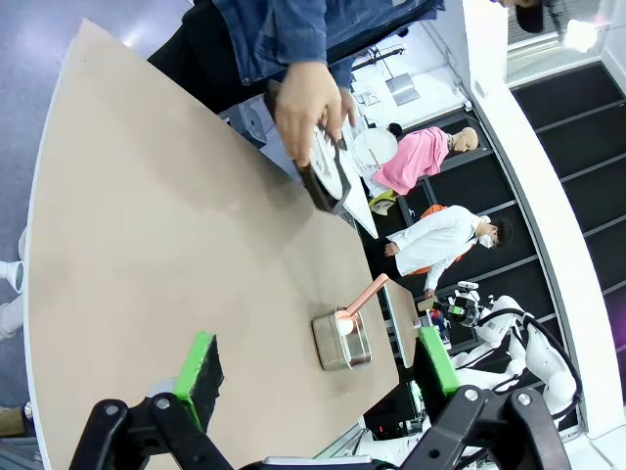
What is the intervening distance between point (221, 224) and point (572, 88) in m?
5.045

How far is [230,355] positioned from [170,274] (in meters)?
0.126

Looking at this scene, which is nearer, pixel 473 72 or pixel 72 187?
pixel 72 187

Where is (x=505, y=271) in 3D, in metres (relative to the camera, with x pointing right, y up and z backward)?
(2.464, -0.401, -4.071)

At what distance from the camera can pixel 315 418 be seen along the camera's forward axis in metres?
0.545

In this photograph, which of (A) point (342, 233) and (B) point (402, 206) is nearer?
(A) point (342, 233)

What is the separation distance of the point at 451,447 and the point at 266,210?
0.612 m

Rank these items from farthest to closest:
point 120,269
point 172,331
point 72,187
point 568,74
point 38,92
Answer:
point 568,74 > point 38,92 > point 172,331 > point 120,269 > point 72,187

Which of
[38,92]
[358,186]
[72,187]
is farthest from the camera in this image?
[358,186]

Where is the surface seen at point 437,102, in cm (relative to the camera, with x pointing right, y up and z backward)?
(159.7, 175.4, -410.2)

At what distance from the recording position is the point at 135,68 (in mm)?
412

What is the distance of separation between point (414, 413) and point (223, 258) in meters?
1.895

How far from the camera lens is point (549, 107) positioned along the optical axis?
11.921ft

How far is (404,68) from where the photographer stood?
13.253 feet

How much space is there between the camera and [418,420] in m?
1.933

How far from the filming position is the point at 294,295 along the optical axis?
64.8 cm

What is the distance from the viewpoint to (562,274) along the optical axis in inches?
134.28

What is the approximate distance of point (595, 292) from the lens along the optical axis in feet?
10.431

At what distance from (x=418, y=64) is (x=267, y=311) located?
4400mm

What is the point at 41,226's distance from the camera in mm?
233

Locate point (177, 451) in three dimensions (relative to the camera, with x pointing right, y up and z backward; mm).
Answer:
(-34, -54, -75)

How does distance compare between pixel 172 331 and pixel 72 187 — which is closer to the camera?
pixel 72 187

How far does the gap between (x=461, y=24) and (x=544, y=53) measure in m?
1.605
